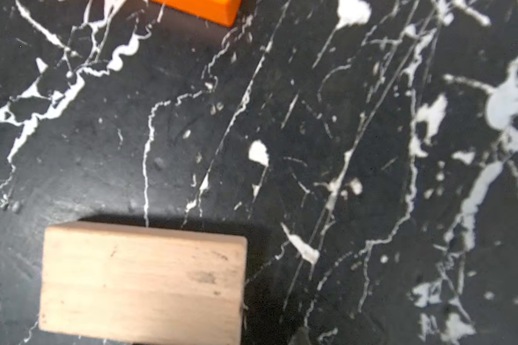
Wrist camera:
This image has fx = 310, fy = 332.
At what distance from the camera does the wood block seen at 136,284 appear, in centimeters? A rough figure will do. 8 cm
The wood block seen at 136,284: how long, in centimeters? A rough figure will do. 5 cm
